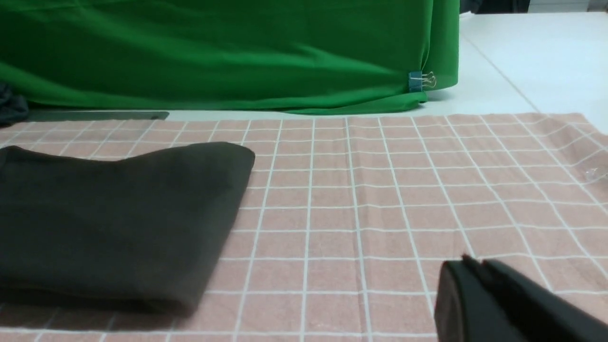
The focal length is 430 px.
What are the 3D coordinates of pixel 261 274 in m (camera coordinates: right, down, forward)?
(-0.044, 0.081, 0.367)

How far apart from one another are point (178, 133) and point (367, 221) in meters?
0.330

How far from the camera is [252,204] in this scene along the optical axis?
46.0cm

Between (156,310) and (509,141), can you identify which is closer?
(156,310)

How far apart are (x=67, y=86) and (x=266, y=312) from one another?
562 millimetres

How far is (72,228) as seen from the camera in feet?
1.233

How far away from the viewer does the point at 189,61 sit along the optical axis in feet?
2.159

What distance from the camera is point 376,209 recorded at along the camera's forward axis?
0.448 m

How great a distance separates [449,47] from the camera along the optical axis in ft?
2.230

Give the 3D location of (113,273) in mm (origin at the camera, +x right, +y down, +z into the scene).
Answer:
(-150, 71, 326)

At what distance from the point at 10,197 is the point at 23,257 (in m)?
0.158

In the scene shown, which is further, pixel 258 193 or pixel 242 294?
pixel 258 193

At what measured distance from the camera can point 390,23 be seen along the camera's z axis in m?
0.639

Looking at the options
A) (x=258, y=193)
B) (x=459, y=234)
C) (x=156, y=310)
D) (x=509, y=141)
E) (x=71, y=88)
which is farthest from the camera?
(x=71, y=88)

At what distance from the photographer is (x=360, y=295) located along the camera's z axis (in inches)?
13.57

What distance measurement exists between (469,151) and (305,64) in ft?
0.904

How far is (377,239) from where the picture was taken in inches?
15.95

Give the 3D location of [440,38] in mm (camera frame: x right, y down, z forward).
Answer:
(196, -217, 668)

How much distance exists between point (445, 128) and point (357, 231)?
283 millimetres

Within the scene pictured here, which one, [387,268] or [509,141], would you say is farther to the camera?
[509,141]

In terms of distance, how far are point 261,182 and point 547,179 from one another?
32.9 centimetres

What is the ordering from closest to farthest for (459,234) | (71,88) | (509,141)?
(459,234), (509,141), (71,88)

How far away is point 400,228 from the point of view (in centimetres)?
42.0
